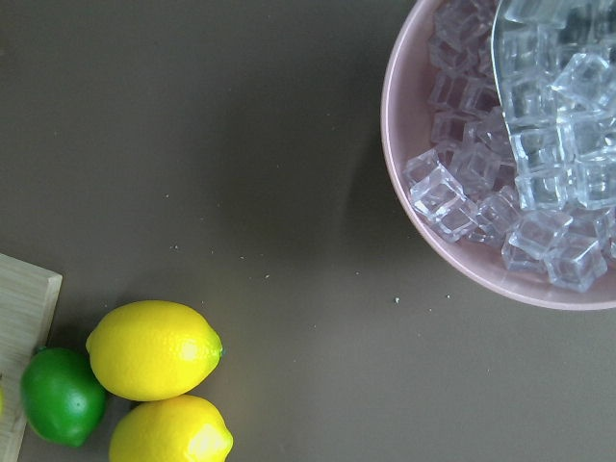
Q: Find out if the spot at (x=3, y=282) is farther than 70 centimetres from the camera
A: no
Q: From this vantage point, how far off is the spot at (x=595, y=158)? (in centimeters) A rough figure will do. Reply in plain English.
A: The camera's distance to the spot at (x=595, y=158) comes out to 23 centimetres.
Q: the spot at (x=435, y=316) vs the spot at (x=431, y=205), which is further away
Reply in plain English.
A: Of the pair the spot at (x=435, y=316) and the spot at (x=431, y=205), the one farther out is the spot at (x=435, y=316).
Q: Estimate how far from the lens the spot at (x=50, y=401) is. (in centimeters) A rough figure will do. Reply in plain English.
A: Along the camera's viewing axis, the spot at (x=50, y=401) is 31 centimetres out.
